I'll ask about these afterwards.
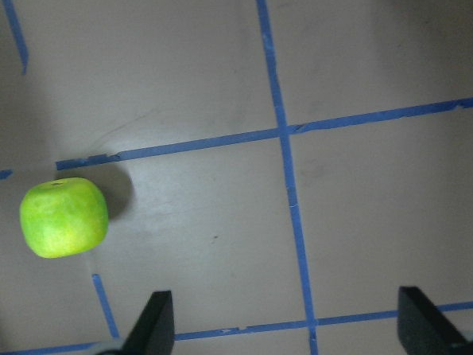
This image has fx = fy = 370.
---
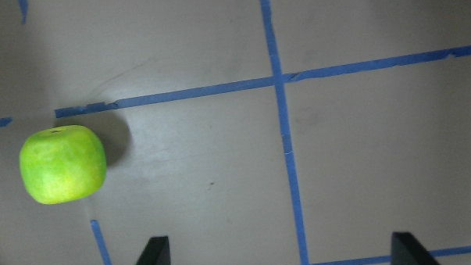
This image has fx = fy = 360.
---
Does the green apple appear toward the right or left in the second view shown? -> left
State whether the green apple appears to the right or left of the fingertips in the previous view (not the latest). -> left
